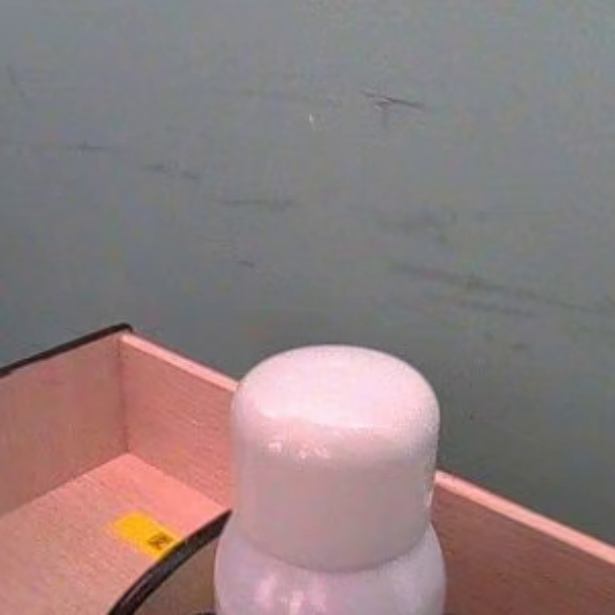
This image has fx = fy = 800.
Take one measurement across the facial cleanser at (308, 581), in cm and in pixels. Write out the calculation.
Physical span ≈ 3.8 cm
Edge pixels: (214, 581), (444, 581)
Span in pixels = 444 − 214 = 230 px
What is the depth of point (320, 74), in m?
0.30
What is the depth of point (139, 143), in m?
0.38
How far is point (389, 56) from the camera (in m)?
0.28
